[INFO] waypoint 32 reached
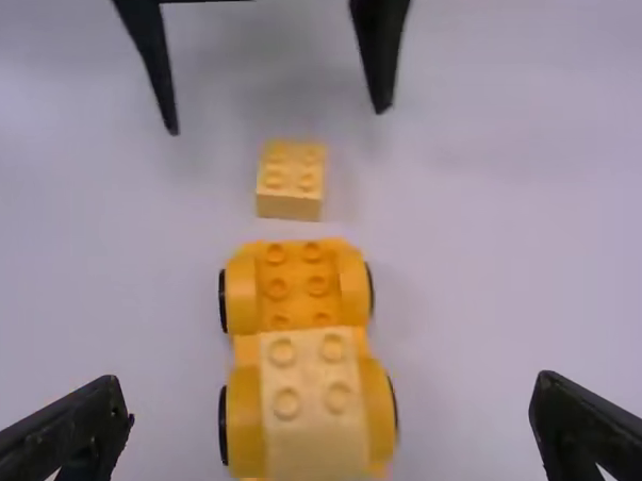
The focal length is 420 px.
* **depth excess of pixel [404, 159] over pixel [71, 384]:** 81 mm.
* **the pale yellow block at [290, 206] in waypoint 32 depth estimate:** 207 mm.
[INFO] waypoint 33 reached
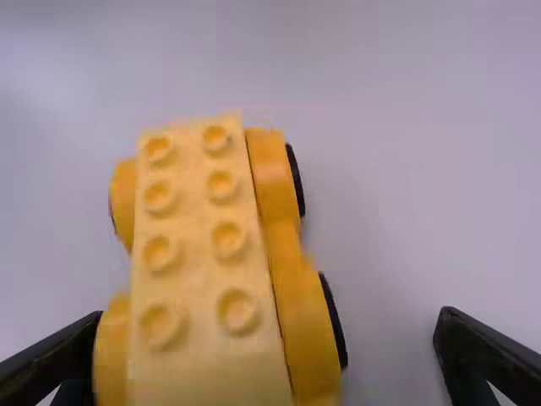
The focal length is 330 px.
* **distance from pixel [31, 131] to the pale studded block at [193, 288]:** 148 mm.
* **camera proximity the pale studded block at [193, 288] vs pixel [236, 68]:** The pale studded block at [193, 288].
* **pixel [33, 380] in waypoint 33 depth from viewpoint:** 66 mm.
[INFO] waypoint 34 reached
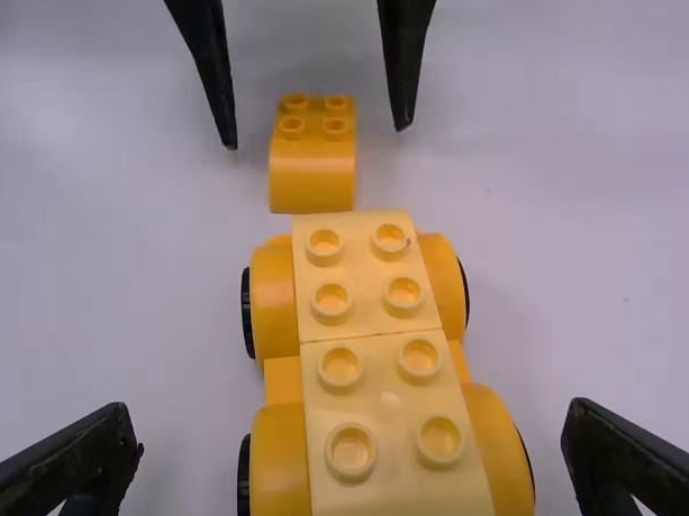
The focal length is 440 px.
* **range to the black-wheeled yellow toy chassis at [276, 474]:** 82 mm.
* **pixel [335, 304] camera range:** 100 mm.
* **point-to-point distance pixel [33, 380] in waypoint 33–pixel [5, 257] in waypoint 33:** 85 mm.
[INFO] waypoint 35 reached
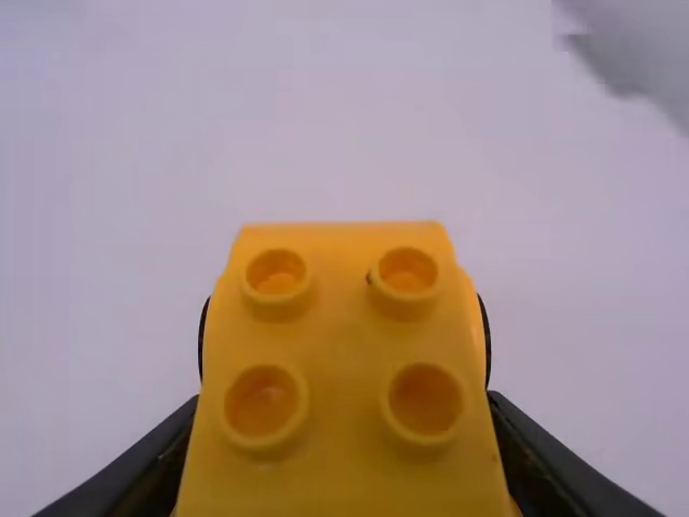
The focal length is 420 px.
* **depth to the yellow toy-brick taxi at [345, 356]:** 63 mm.
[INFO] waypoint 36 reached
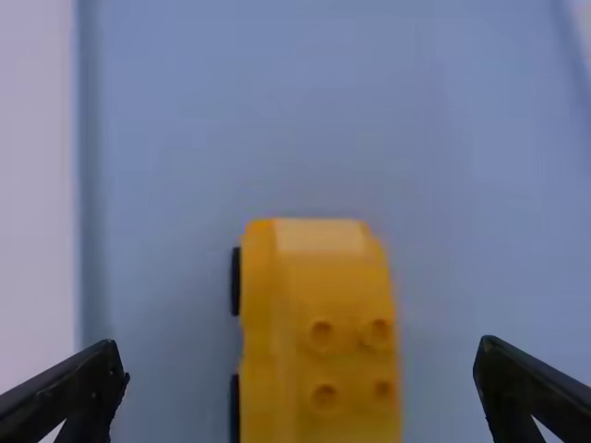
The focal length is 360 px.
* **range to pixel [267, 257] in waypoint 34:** 116 mm.
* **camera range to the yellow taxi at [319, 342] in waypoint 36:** 115 mm.
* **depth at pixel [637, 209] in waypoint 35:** 276 mm.
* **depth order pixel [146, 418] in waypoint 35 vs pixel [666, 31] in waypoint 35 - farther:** Pixel [666, 31] in waypoint 35.
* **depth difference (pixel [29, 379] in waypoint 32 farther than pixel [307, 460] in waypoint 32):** 35 mm.
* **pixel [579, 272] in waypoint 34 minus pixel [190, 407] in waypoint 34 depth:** 33 mm.
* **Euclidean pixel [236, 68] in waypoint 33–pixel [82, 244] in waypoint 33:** 113 mm.
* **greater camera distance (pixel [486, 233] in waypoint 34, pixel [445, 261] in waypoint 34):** Pixel [486, 233] in waypoint 34.
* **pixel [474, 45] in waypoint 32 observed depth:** 317 mm.
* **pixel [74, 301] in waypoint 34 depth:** 145 mm.
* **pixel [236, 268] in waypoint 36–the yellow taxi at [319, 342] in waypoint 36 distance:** 64 mm.
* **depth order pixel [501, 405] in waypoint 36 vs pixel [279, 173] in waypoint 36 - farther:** Pixel [279, 173] in waypoint 36.
